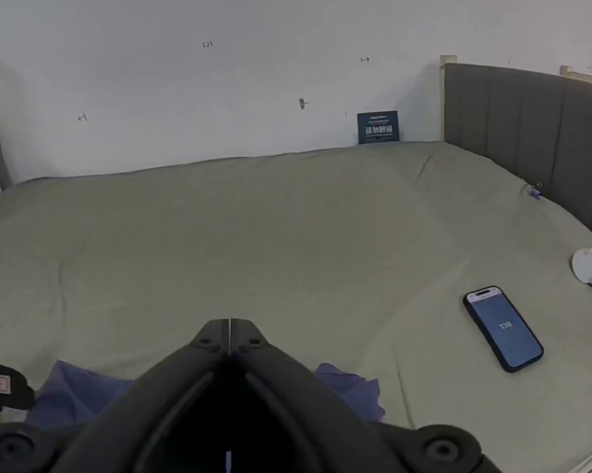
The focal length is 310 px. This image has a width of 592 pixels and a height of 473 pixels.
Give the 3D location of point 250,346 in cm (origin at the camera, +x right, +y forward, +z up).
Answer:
(-1.3, 9.6, -3.5)

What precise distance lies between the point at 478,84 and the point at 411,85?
0.358 meters

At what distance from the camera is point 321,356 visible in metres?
0.401

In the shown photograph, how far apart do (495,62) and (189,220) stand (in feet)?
4.799

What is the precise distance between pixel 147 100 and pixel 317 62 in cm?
71.9

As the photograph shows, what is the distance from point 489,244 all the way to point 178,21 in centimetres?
125.3

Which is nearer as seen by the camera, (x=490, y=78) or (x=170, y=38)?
(x=490, y=78)

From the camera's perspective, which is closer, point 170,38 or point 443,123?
point 170,38

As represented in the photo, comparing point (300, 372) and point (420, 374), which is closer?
point (300, 372)

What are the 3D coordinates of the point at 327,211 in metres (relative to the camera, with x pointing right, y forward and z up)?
(0.074, 0.733, 0.058)

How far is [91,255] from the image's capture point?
1.939 feet

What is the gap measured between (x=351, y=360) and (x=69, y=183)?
1292mm

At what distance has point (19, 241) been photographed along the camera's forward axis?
2.090 feet

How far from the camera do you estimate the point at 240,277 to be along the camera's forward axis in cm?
54.3

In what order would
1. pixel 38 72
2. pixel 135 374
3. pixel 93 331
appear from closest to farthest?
pixel 135 374
pixel 93 331
pixel 38 72

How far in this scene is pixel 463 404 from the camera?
31.5 centimetres

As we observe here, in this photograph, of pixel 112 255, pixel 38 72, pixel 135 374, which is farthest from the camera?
pixel 38 72

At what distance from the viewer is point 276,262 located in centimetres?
57.8

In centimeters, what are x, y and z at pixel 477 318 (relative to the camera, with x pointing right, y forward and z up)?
(27.3, 41.8, -12.8)

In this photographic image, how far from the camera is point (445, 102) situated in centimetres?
110.6

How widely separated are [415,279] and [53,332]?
60.7 cm

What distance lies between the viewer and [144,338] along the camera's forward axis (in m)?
0.416

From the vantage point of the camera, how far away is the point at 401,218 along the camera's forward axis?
0.673 meters
